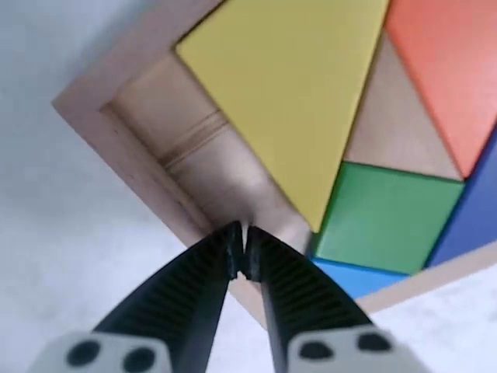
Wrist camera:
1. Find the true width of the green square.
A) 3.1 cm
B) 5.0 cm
B)
